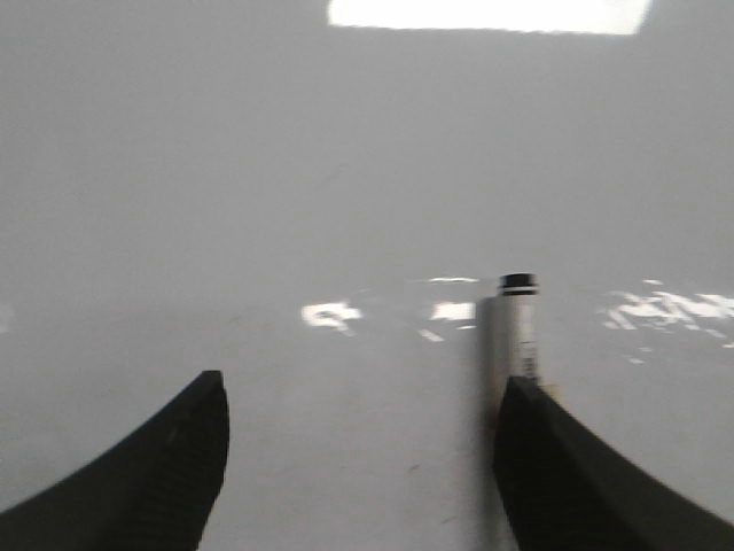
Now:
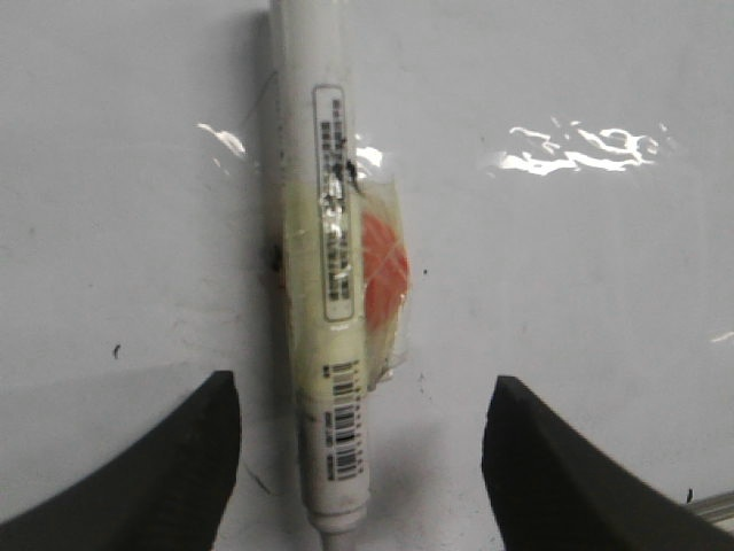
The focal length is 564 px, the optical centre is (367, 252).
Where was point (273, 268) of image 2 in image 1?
[491, 427]
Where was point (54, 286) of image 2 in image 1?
[392, 432]
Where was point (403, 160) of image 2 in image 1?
[559, 369]
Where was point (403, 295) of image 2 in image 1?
hidden
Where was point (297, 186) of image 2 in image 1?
hidden
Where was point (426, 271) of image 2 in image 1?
hidden
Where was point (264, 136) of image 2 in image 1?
[487, 358]
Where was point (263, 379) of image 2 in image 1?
[487, 491]
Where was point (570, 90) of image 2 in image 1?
[655, 329]
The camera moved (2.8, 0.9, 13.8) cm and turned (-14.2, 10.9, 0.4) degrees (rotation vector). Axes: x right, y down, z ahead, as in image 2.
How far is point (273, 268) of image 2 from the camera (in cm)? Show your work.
In image 1: (491, 427)
Lens distortion: small
Without the rotation = (491, 427) rotated by (14.2, -10.9, -0.4) degrees = (379, 279)
Disparity in x = 379 − 273 = 106 px
Pixels from centre = 379 − 367 = 12 px
Depth = (focal length × move right − pixels from centre × move ahead) ÷ disparity = (564 × 2.8 − 12 × 13.8) ÷ 106 = (1579.2 − 165.6) ÷ 106 = 1413.6 ÷ 106 = 13.3 cm
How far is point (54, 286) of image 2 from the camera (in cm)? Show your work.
In image 1: (392, 432)
Lens distortion: small
Without the rotation = (392, 432) rotated by (14.2, -10.9, -0.4) degrees = (286, 287)
Disparity in x = 286 − 54 = 232 px
Pixels from centre = 286 − 367 = -81 px
Depth = (focal length × move right − pixels from centre × move ahead) ÷ disparity = (564 × 2.8 − (-81) × 13.8) ÷ 232 = (1579.2 − (-1117.8)) ÷ 232 = 2697 ÷ 232 = 11.6 cm
